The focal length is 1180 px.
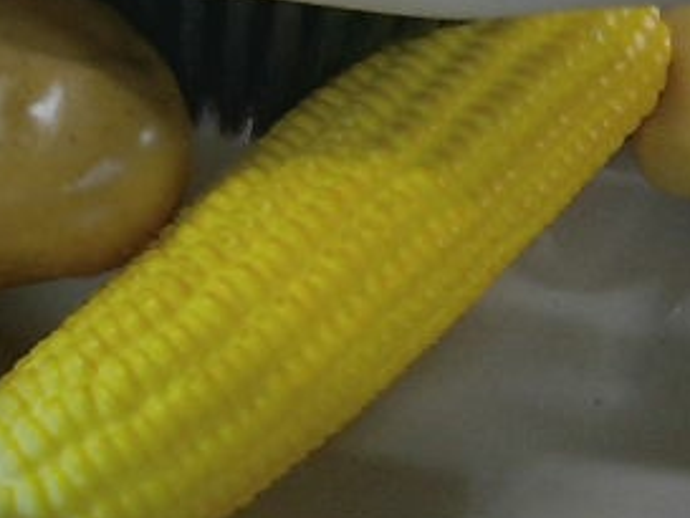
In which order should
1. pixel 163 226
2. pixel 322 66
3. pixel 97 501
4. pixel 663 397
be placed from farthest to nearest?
pixel 663 397 > pixel 322 66 > pixel 163 226 > pixel 97 501

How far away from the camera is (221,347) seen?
0.592ft

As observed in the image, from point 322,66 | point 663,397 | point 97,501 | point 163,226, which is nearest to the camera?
point 97,501

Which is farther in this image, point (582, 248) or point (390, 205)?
point (582, 248)

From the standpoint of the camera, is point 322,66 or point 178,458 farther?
point 322,66

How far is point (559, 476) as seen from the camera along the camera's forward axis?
9.05 inches

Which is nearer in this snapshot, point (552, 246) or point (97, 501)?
point (97, 501)

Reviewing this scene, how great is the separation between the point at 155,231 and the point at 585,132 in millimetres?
81

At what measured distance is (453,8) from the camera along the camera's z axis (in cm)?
16.0

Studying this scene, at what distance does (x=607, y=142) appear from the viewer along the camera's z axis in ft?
0.74

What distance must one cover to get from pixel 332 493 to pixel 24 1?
104mm

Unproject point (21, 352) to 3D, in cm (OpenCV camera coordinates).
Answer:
(-6.2, 1.8, 22.1)

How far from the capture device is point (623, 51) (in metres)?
0.22

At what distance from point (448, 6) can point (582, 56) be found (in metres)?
0.06

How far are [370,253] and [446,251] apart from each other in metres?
0.01

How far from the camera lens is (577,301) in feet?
0.82

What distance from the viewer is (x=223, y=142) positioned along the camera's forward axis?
0.745 feet

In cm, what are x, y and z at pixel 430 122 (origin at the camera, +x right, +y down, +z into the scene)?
(1.4, -2.3, 20.2)

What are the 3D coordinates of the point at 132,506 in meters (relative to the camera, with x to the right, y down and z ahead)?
(-0.031, 0.036, 0.174)

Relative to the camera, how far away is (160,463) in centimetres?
17.5

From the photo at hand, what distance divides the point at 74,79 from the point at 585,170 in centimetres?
9.7

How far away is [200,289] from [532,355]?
0.08 metres

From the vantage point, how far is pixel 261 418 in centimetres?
18.3
